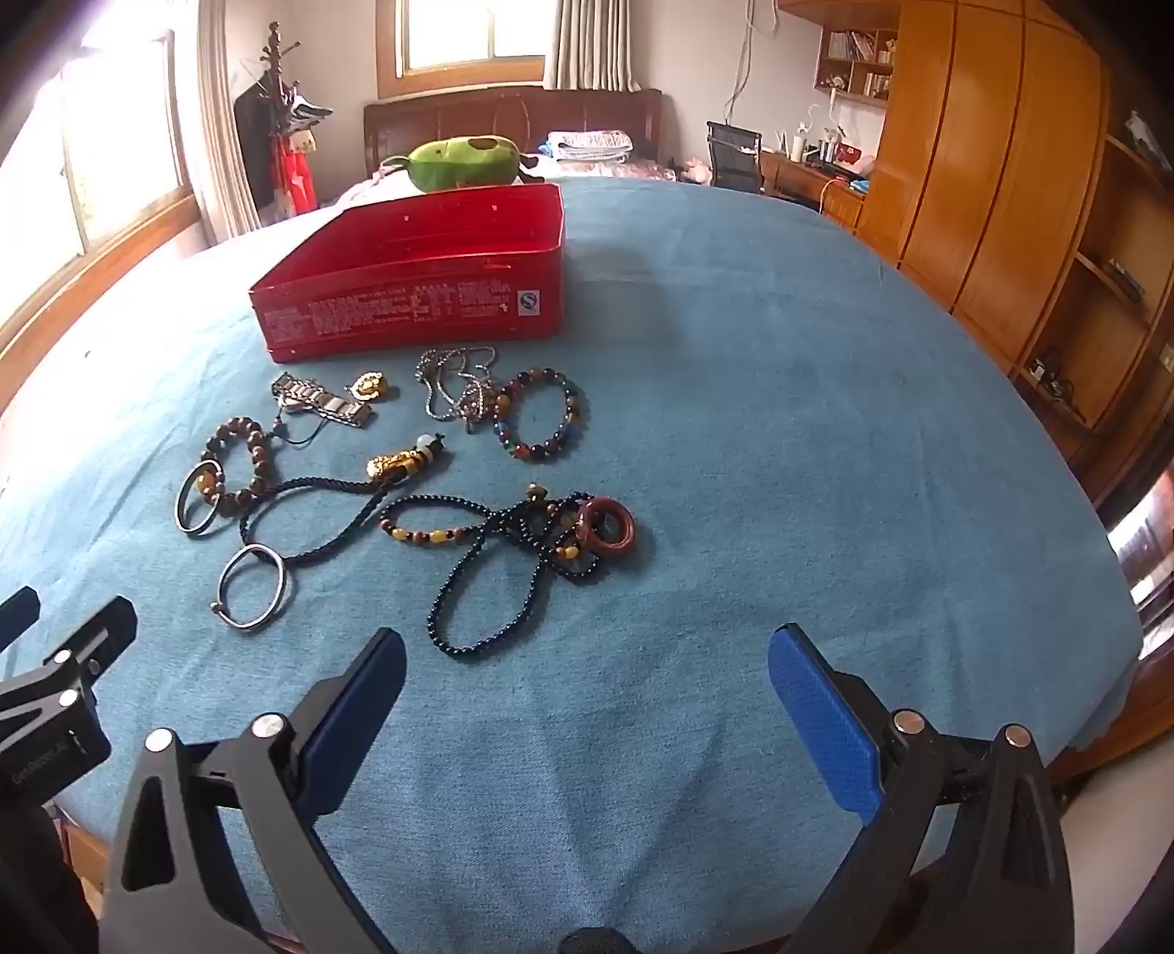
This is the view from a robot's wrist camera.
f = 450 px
If the only one of the gold charm at (373, 385) and the green plush toy at (467, 160) left unmoved is the one nearest the lens, is the green plush toy at (467, 160) left unmoved?
no

With columns numbered from the left edge, is the column shift that would bring the gold charm at (373, 385) to the centre positive or negative?
positive

